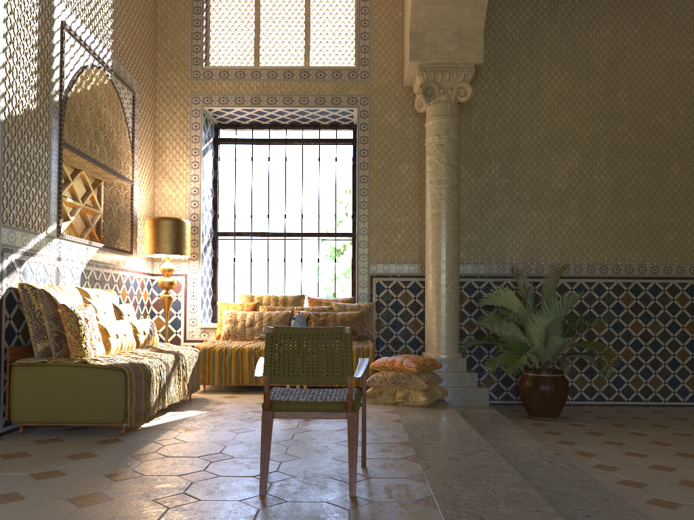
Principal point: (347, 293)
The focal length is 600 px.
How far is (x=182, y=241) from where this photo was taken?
984 centimetres

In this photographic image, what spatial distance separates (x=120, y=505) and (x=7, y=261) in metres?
3.48

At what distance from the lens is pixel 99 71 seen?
847cm

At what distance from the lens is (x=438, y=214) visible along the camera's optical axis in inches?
389

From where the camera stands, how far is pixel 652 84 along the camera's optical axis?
35.5 ft

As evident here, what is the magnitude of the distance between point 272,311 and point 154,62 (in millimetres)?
5015

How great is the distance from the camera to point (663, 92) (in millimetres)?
10814

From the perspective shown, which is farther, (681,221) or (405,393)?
(681,221)

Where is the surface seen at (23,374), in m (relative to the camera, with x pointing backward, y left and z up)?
(-6.16, 3.32, -0.83)

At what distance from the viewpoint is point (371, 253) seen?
35.4ft

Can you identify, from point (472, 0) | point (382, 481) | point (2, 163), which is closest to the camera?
point (382, 481)

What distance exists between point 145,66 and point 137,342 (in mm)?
5230

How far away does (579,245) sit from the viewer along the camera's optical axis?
424 inches

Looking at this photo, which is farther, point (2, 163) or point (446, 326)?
point (446, 326)

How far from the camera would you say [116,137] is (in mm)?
9076

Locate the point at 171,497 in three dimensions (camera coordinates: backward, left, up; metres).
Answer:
(-4.21, 1.23, -1.44)

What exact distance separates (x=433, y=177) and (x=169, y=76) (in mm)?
5181

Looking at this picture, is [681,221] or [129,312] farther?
[681,221]

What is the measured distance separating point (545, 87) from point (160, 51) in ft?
23.0

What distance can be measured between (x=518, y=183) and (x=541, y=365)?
3471 millimetres

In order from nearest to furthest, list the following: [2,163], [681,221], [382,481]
[382,481] → [2,163] → [681,221]

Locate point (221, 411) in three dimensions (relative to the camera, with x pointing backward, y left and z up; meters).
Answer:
(-7.74, 1.62, -1.52)

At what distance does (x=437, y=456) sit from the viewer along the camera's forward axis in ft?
17.9
